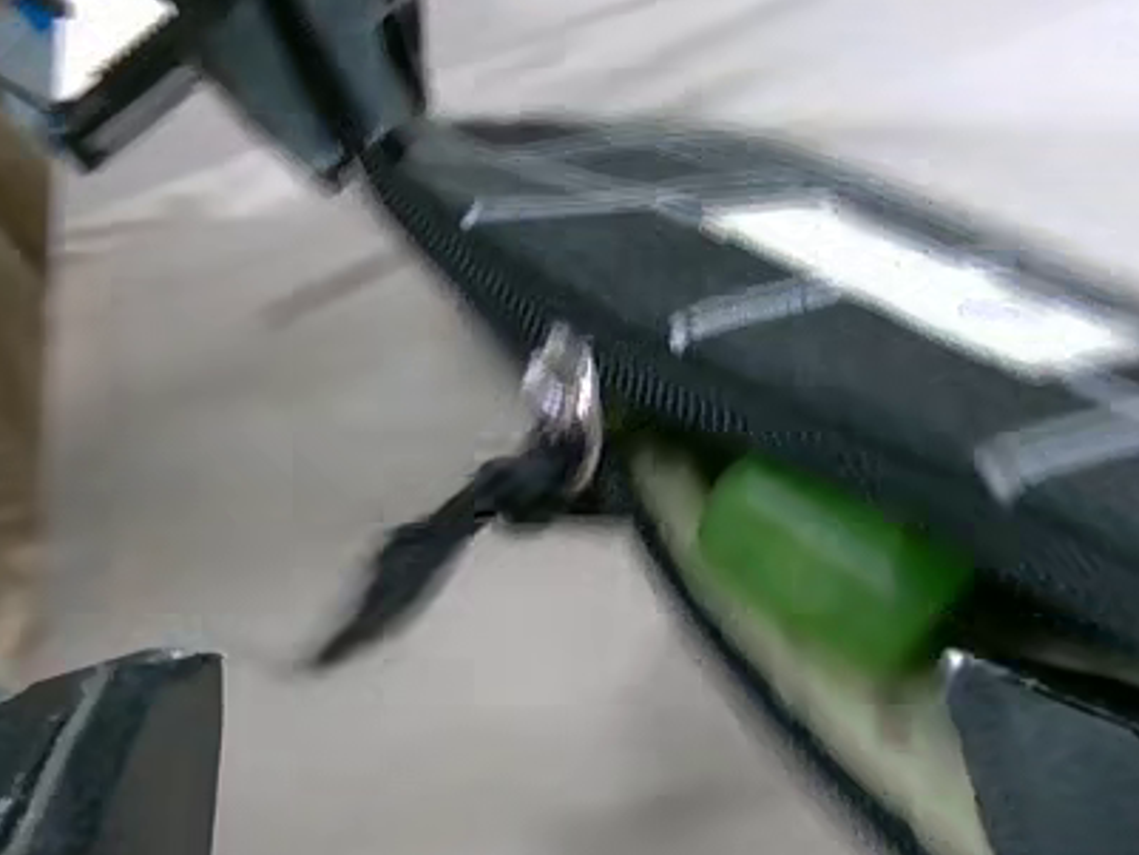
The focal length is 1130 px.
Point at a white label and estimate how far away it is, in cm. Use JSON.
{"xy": [981, 325], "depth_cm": 11.7}
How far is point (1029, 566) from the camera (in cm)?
9.2
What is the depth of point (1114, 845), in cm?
7.4
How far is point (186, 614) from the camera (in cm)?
23.4
